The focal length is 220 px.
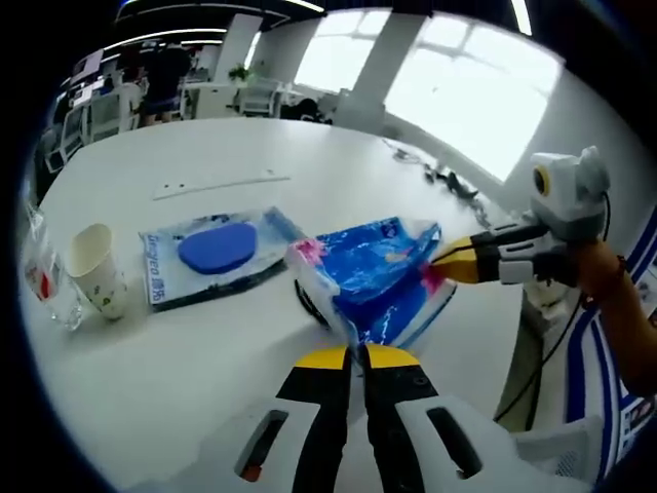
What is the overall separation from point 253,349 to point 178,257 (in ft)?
0.475

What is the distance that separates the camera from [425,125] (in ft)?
6.776

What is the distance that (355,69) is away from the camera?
7.719 feet

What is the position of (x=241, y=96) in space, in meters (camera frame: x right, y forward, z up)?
(-1.467, 2.105, 2.112)

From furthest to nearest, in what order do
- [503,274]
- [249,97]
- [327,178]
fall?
[249,97] > [327,178] > [503,274]

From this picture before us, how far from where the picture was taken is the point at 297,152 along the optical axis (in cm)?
57.1

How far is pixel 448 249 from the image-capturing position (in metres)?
0.199

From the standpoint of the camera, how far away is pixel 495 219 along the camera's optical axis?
92.9 centimetres

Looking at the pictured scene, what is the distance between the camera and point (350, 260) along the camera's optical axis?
0.166 m

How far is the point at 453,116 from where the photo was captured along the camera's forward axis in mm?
1807

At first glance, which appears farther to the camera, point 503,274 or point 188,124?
point 188,124

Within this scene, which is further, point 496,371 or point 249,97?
point 249,97

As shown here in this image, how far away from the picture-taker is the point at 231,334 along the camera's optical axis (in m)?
0.179

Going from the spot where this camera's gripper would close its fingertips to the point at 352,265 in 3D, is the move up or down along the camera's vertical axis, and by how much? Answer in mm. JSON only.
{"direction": "up", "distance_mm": 41}

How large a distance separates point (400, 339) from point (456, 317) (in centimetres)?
22.5

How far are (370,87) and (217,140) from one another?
266.4cm

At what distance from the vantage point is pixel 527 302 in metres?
1.212

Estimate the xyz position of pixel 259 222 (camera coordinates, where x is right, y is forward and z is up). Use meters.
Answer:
(-0.131, 0.293, 0.043)

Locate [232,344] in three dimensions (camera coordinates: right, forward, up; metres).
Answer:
(-0.112, 0.173, -0.088)

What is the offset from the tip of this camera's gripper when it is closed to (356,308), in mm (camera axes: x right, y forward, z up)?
(7, 8, 16)

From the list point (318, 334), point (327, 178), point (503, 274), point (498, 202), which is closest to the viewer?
point (503, 274)

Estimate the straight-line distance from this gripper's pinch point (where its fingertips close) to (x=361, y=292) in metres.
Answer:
0.030

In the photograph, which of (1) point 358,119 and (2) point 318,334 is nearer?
(2) point 318,334

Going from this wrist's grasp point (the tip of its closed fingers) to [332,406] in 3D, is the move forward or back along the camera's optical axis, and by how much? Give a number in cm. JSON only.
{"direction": "back", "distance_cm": 6.5}

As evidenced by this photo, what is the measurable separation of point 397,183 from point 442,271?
0.550m

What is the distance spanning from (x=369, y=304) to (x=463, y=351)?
23.2 cm

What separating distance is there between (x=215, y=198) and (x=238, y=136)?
1.241 feet
